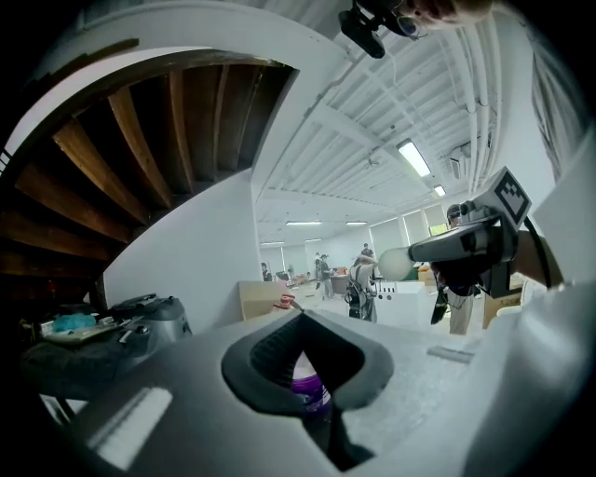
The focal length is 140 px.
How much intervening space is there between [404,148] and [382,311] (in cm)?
288.9

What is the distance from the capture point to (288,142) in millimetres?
1186

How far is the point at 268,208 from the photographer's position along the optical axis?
3.246 metres

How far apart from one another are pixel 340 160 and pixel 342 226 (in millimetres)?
3456

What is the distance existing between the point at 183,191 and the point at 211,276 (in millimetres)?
897

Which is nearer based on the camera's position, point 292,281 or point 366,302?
point 366,302

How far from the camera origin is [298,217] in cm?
414.1

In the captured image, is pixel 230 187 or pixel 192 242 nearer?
pixel 192 242

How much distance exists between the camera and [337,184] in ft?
8.634

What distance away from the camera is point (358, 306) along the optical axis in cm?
180.4

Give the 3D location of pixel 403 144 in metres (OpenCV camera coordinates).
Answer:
(1.100, -1.014, 1.118)

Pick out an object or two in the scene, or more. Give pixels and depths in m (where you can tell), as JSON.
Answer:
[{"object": "tub", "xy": [307, 392]}, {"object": "spoon", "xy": [395, 263], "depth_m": 0.169}]

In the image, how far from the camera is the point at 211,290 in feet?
4.057

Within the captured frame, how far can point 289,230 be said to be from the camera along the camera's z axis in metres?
4.854

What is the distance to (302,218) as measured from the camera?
4216mm

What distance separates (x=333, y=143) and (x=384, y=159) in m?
0.720

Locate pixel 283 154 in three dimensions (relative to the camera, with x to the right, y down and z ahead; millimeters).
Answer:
(-168, -901, 1329)

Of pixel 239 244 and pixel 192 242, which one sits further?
pixel 239 244
